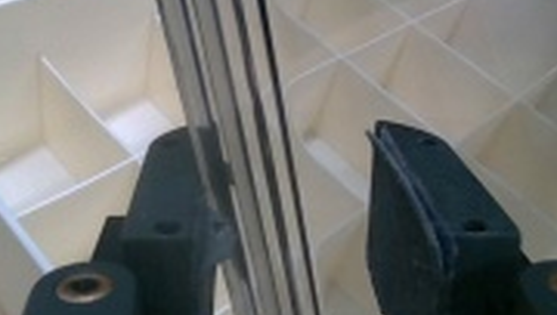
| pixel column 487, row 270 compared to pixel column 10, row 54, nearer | pixel column 487, row 270 |
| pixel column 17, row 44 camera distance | 25 centimetres |
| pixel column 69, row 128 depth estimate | 26 centimetres |
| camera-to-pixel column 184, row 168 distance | 9 centimetres |
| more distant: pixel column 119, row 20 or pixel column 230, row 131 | pixel column 119, row 20 |
